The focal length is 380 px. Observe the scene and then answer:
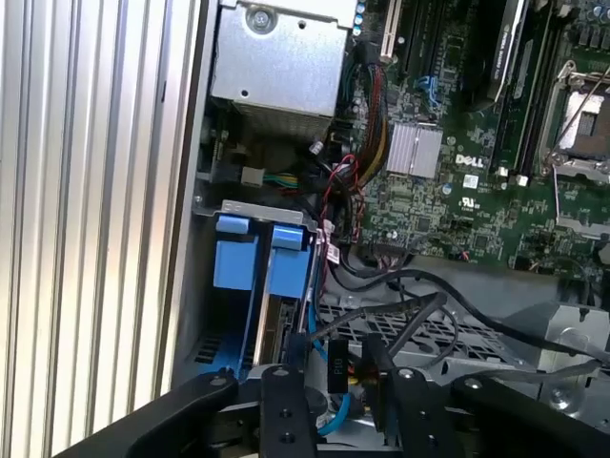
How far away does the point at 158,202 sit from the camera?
0.35 metres

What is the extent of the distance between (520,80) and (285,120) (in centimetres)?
22.6

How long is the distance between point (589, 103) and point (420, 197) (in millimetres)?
173

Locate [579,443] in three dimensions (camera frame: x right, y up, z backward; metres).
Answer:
(0.058, -0.044, -0.078)

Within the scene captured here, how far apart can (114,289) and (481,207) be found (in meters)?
0.35

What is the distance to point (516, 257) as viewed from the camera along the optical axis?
0.36 metres

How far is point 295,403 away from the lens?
9.2cm

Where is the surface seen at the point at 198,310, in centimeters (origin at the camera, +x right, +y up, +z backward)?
(-7.4, -5.4, -26.6)

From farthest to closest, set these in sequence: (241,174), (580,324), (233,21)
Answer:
(580,324) → (241,174) → (233,21)

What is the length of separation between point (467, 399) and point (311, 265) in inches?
4.65

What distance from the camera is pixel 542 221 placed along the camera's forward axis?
35.4cm

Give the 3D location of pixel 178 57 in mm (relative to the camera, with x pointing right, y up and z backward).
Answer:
(-113, 159, -338)

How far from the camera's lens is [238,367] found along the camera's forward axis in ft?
0.82

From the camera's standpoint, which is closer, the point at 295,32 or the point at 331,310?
the point at 295,32

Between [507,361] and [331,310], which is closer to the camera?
[507,361]

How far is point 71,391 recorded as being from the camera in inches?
14.37

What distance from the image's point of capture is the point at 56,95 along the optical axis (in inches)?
13.07

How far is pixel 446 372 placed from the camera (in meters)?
0.28

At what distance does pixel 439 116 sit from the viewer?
333mm

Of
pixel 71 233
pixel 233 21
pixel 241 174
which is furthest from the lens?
pixel 71 233

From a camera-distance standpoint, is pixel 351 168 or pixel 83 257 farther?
pixel 83 257

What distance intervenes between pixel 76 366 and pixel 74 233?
0.13m

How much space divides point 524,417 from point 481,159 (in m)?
0.30
